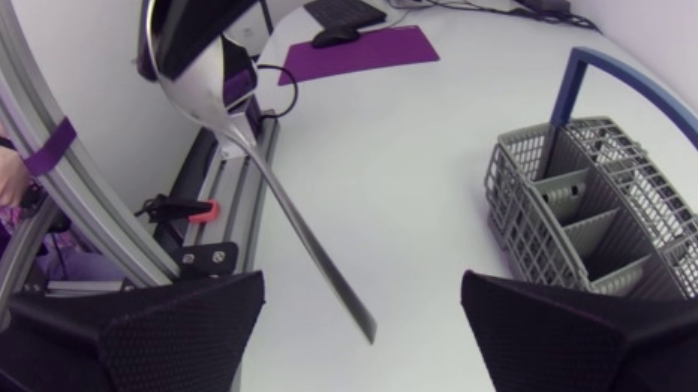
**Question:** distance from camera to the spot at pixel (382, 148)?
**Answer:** I'd estimate 0.488 m.

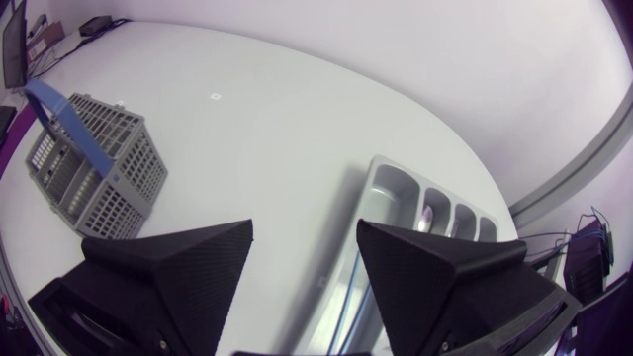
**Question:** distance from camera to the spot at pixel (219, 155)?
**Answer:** I'd estimate 0.333 m.

